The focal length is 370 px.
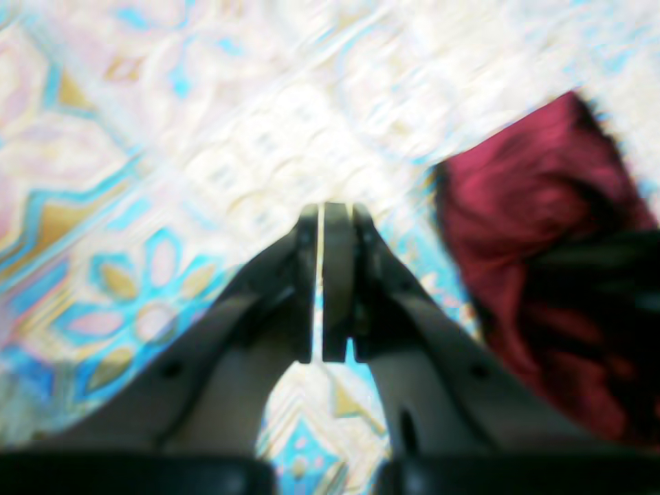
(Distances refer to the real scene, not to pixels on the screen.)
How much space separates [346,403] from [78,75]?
0.187 meters

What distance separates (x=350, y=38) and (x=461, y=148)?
0.318ft

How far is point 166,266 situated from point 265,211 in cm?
5.1

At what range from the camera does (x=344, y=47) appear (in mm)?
216

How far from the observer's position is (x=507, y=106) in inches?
10.77

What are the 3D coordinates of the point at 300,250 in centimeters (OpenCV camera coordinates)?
(-0.8, 0.1, 9.4)

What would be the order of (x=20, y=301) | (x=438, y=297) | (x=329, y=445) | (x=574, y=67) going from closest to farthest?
(x=20, y=301) → (x=329, y=445) → (x=438, y=297) → (x=574, y=67)

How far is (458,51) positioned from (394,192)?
4.89 inches

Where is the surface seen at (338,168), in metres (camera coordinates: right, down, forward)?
(0.005, -0.042, 0.201)

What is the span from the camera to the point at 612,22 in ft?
1.209

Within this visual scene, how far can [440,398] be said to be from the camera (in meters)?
0.063

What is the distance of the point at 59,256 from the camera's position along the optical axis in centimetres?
14.1

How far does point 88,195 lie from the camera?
0.149 m

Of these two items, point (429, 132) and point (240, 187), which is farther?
point (429, 132)

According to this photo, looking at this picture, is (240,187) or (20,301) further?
(240,187)

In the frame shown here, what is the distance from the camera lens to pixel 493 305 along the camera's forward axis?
0.228 metres

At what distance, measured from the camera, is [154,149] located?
163mm
